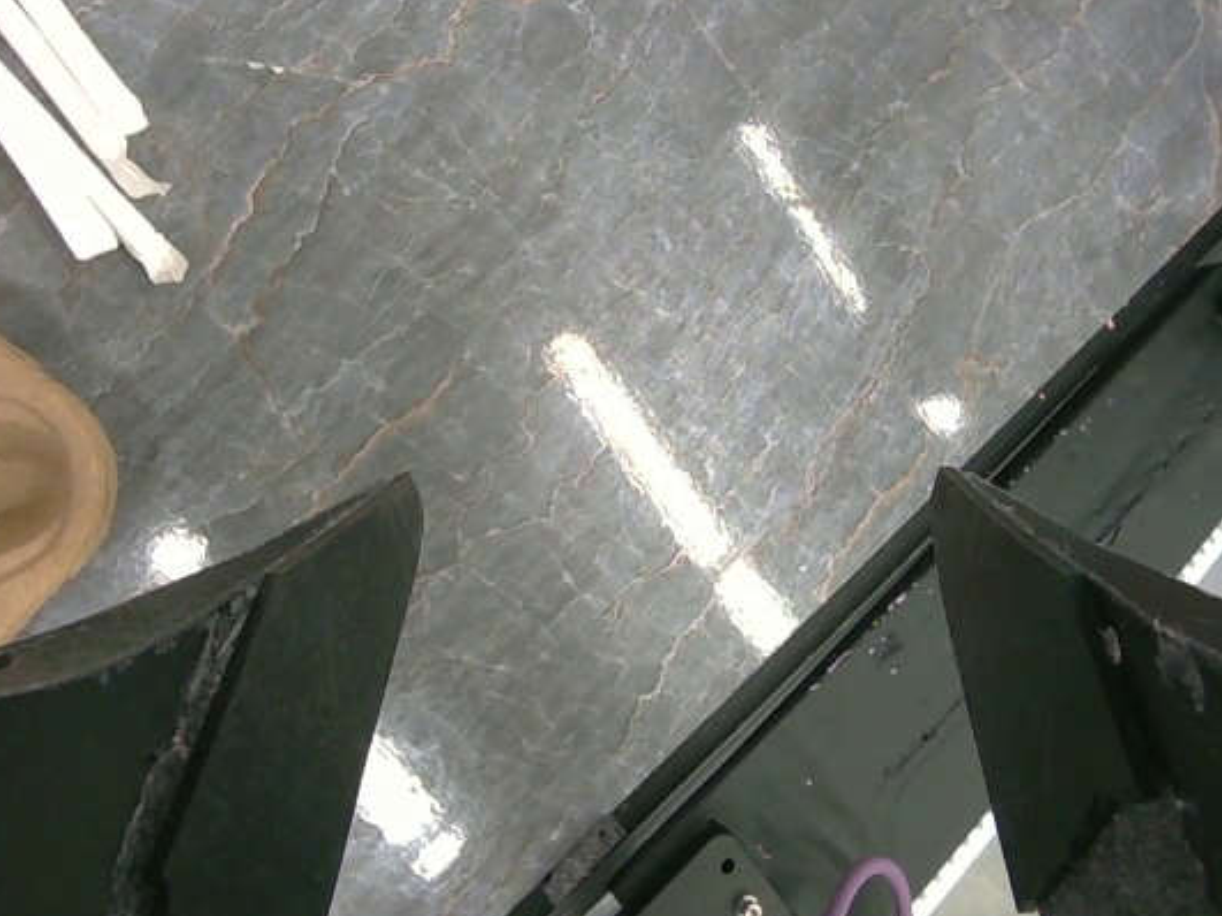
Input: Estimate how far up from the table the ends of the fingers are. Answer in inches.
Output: 9 inches
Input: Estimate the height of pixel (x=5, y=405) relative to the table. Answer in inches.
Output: 2 inches
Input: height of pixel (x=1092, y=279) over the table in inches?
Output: 0 inches
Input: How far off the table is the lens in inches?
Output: 14 inches
